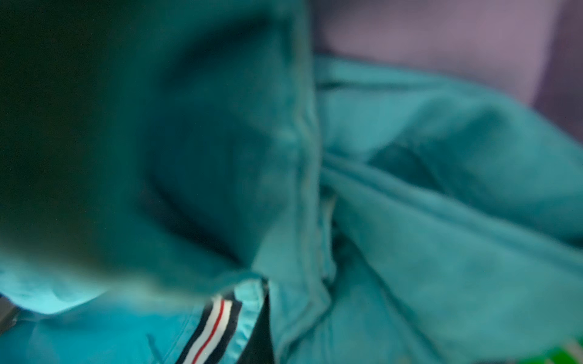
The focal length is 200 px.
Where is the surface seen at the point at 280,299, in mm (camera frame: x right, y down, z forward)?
(-4, 45, 81)

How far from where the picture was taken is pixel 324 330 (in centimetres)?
6.7

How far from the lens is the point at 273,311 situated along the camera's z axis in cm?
7.5

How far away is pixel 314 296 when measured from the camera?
82mm

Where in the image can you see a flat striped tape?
[214, 327]

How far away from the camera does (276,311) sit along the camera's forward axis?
0.07 meters

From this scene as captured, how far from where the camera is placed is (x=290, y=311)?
7.7 cm

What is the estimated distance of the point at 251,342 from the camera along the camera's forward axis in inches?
2.50

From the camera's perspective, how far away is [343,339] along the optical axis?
0.241 feet

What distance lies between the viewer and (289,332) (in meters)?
0.07
